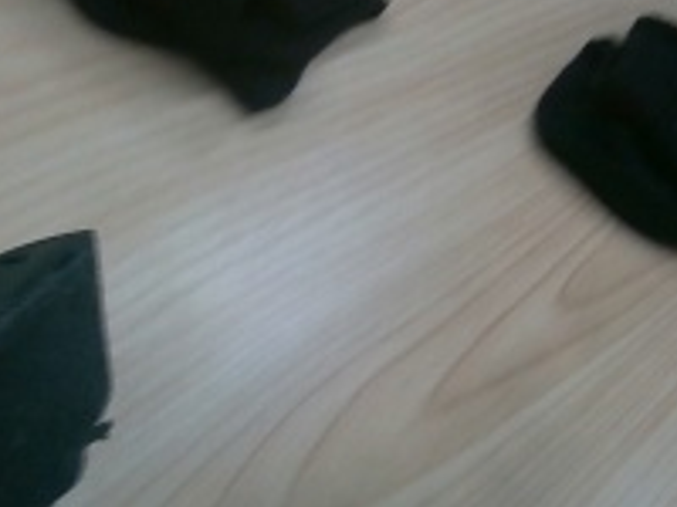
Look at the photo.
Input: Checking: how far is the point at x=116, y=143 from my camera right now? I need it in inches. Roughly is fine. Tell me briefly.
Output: The estimated depth of the point at x=116, y=143 from the camera is 7 inches.
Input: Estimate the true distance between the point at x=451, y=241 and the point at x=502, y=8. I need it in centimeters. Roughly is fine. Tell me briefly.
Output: The distance from the point at x=451, y=241 to the point at x=502, y=8 is 13 centimeters.
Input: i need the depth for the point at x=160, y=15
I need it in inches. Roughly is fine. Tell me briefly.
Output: Seen from the camera, the point at x=160, y=15 lies at a depth of 8 inches.
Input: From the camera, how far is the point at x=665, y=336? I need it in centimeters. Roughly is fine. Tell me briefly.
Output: The point at x=665, y=336 lies at roughly 18 centimeters from the camera.
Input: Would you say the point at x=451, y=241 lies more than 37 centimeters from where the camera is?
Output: No
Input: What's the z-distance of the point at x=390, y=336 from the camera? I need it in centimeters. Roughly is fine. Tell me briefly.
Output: The estimated depth of the point at x=390, y=336 from the camera is 16 centimeters.
